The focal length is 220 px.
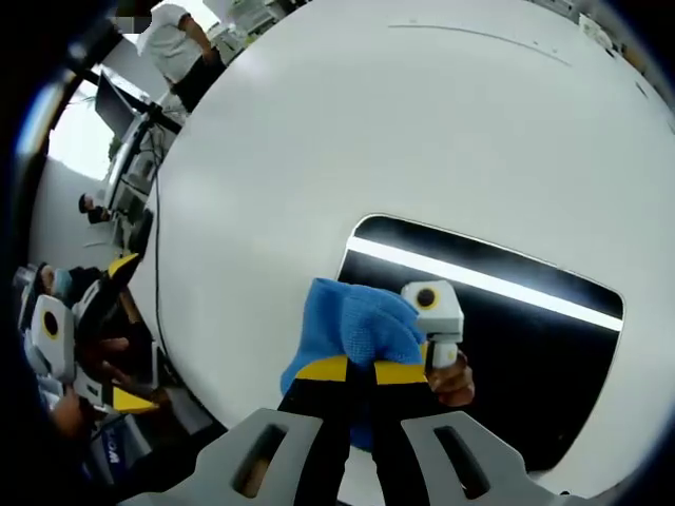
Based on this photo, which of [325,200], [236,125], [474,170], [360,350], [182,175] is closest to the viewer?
[360,350]

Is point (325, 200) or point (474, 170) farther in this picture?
point (325, 200)

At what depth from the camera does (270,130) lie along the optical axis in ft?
0.694

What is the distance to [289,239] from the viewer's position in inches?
6.74

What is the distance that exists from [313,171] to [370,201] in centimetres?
6.1

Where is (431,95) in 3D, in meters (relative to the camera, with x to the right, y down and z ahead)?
(0.075, -0.150, 0.156)

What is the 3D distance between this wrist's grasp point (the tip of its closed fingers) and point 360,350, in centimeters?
2.9

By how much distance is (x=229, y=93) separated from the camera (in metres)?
0.297

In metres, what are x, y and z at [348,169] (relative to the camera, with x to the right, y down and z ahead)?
(-0.002, -0.070, 0.166)

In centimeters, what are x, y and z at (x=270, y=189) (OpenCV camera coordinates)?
(-7.4, -6.3, 19.0)

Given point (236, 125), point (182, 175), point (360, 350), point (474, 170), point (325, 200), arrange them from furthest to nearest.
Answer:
point (182, 175)
point (236, 125)
point (325, 200)
point (474, 170)
point (360, 350)

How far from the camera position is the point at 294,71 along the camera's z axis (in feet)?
0.767

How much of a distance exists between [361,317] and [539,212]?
0.465ft

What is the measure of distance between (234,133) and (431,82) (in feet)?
0.829

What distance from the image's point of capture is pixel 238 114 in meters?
0.252

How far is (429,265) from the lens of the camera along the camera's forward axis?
0.130 metres

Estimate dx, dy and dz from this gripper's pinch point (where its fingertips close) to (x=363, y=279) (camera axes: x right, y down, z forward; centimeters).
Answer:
(-0.3, -4.1, 1.4)

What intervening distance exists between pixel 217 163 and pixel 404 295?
27.6 cm

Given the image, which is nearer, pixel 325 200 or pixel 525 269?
pixel 525 269

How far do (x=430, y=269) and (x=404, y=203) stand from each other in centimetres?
4.9

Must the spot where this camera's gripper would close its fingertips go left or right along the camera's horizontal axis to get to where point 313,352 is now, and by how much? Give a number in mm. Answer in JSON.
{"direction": "left", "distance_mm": 33}

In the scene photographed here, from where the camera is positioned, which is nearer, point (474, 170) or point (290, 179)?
point (474, 170)

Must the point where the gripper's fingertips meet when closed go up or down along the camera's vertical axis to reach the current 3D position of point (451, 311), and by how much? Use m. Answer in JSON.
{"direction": "up", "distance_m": 0.025}

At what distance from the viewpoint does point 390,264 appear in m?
0.138

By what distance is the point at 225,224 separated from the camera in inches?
8.02

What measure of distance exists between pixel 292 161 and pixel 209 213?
4.78 inches

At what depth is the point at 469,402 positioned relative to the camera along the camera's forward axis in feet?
0.340
